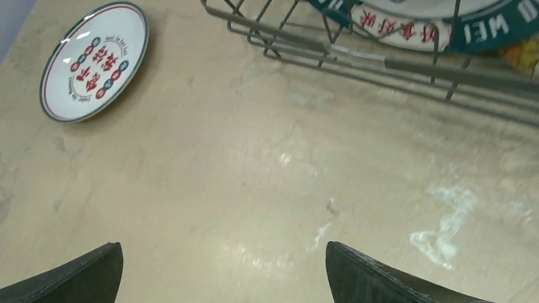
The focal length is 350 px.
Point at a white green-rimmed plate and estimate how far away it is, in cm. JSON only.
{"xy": [98, 54], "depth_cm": 52.1}
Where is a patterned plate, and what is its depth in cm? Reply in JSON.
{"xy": [510, 2], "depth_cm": 21.6}
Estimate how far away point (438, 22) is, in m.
0.265
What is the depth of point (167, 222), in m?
0.360
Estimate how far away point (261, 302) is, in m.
0.289
